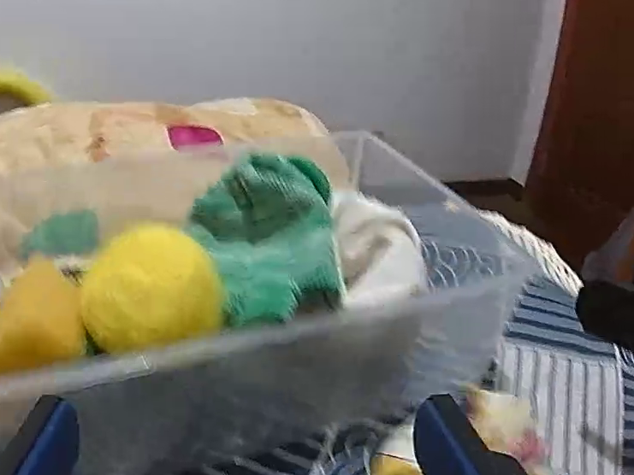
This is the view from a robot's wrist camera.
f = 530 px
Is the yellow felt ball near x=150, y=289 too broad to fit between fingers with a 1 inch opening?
Yep.
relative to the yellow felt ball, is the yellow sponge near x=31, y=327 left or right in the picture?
Left.
